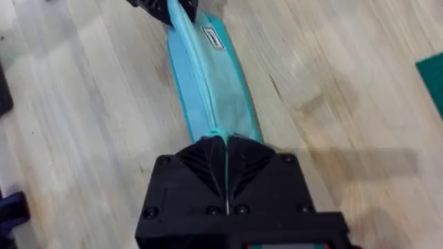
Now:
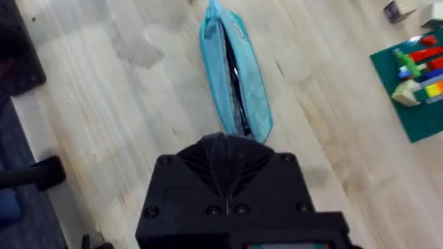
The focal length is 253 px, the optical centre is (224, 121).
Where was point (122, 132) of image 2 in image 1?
[85, 167]
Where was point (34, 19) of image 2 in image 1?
[2, 37]
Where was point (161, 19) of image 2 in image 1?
[129, 29]
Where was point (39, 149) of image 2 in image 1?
[6, 183]
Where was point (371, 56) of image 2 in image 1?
[417, 64]
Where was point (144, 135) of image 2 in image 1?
[108, 172]
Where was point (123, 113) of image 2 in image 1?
[87, 145]
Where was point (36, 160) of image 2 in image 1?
[3, 195]
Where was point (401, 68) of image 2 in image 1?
out of view
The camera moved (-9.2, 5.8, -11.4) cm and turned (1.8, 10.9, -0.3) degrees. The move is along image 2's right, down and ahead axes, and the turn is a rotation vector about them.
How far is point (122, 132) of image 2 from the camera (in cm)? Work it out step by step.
Match in image 1: (85, 167)
Lens distortion: small
Without the rotation = (85, 167) rotated by (-1.8, -10.9, 0.3) degrees = (12, 181)
Disparity in x = 12 − 122 = -110 px
Pixels from centre = 12 − 224 = -212 px
Depth = (focal length × move right − pixels from centre × move ahead) / disparity = (253 × (-9.2) − (-212) × (-11.4)) / (-110) = (-2327.6 − 2416.8) / (-110) = -4744.4 / (-110) = 43.1 cm
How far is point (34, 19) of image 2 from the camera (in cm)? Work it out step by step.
Match in image 1: (2, 37)
Lens distortion: small
Without the rotation = (2, 37) rotated by (-1.8, -10.9, 0.3) degrees = (-98, 27)
Disparity in x = -98 − 34 = -132 px
Pixels from centre = -98 − 224 = -322 px
Depth = (focal length × move right − pixels from centre × move ahead) / disparity = (253 × (-9.2) − (-322) × (-11.4)) / (-132) = (-2327.6 − 3670.8) / (-132) = -5998.4 / (-132) = 45.4 cm
